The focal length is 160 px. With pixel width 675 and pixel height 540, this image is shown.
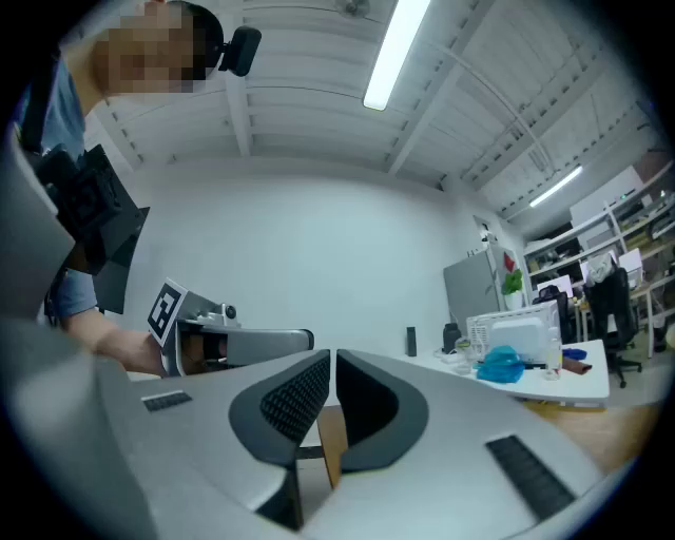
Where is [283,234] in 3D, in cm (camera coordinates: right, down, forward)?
(-43.2, -26.3, 121.0)

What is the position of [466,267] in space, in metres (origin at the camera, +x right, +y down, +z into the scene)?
(1.117, -0.004, 1.154)

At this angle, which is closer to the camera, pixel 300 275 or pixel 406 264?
pixel 300 275

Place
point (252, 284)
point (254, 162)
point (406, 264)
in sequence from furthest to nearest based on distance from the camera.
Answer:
point (254, 162)
point (406, 264)
point (252, 284)

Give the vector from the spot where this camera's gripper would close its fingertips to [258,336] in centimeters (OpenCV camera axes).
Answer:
(-6.2, 0.8, 1.8)

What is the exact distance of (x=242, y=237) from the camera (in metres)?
1.157

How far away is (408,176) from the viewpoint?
164.7 centimetres

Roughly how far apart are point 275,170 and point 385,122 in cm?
120.4

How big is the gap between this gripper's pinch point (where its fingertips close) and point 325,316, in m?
0.997

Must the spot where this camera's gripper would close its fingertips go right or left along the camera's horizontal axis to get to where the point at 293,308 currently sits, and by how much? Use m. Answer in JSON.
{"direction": "left", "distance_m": 0.294}

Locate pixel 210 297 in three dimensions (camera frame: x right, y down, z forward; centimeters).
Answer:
(-93.8, 22.3, 97.9)

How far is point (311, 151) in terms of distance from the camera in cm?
151.6

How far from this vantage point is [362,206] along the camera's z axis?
1394mm

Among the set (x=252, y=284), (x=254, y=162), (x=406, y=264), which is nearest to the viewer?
(x=252, y=284)

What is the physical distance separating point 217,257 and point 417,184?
215.6cm

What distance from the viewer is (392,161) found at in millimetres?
1550

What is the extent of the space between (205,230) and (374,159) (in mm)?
1931

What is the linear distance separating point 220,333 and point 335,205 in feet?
4.553

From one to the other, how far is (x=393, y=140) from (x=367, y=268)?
1441 millimetres

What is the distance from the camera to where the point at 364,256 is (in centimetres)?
123.6

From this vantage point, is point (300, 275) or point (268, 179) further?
point (268, 179)

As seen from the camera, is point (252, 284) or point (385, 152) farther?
point (385, 152)

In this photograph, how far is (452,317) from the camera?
123.0cm

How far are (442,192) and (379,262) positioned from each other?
1.386 m

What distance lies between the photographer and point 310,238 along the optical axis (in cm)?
122.6

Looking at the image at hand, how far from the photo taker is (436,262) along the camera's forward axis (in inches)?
51.75

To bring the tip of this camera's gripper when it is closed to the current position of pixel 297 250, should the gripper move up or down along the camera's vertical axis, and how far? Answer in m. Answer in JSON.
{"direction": "up", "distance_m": 0.185}
